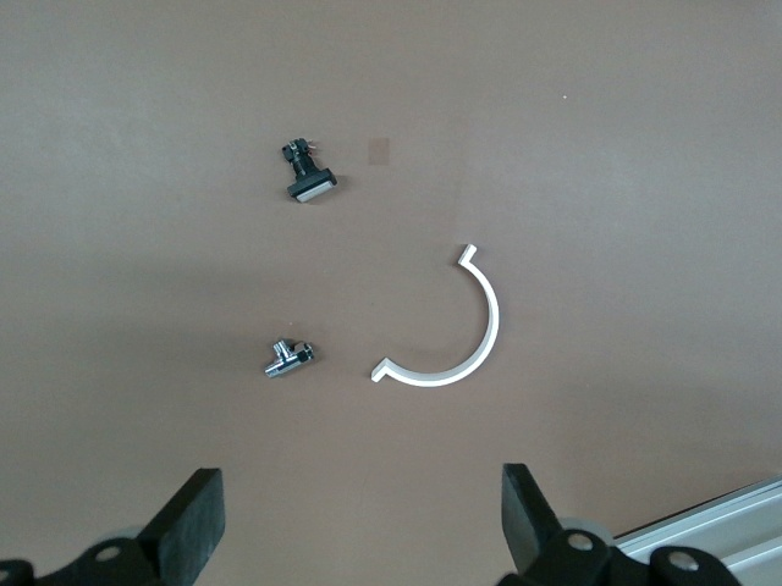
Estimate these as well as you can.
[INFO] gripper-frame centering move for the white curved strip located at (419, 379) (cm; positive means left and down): (-3.9, 6.8)
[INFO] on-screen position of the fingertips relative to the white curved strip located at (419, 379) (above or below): below
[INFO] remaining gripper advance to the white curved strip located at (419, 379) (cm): 39.2
